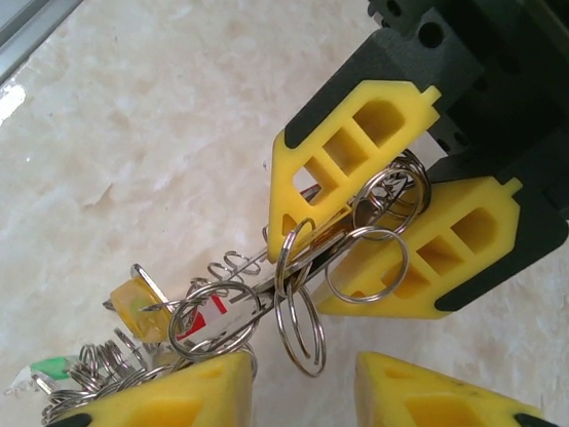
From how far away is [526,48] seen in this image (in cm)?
9.1

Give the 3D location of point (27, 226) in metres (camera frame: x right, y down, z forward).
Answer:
(-0.151, 0.008, 0.242)

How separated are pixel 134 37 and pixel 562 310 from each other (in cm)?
59.4

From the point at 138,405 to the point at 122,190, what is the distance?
22.9 cm

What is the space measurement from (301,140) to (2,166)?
0.221 meters

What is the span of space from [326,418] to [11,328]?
0.218m

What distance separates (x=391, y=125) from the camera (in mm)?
102

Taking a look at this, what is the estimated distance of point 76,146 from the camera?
0.269 m

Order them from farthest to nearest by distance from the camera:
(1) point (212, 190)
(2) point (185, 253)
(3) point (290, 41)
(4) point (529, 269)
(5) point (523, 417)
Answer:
(4) point (529, 269)
(3) point (290, 41)
(1) point (212, 190)
(2) point (185, 253)
(5) point (523, 417)

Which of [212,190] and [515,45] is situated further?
[212,190]

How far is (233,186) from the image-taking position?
321 mm

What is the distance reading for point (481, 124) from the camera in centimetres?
12.2

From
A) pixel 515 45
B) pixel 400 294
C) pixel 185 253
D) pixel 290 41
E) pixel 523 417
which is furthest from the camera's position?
pixel 290 41

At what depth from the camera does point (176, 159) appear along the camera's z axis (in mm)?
302

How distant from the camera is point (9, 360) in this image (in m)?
0.220

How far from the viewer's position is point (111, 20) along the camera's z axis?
1.009 ft

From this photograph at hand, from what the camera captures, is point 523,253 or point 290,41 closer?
point 523,253

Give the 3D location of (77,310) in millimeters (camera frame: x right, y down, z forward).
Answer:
(-123, 58, 243)

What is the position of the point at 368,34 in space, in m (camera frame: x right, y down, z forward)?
(0.098, -0.209, 0.470)

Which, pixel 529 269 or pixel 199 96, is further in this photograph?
pixel 529 269

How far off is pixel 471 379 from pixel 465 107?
36.6 centimetres

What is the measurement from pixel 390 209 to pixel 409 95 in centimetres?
3.2

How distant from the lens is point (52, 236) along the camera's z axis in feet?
0.811
